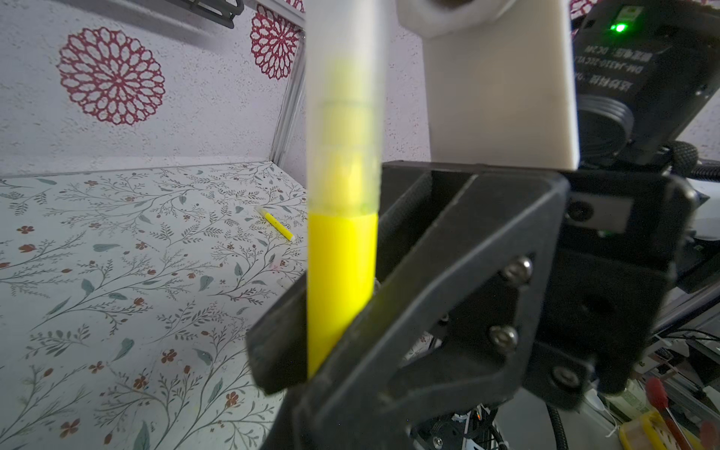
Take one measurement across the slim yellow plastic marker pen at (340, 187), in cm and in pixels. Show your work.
Real size ~ 1.4 cm
Edge pixels: (307, 186), (379, 189)
Apparent size = sqrt((379 - 307)**2 + (189 - 186)**2) = 72 px
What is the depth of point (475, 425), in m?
0.407
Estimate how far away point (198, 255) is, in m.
0.461
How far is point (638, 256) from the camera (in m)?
0.070
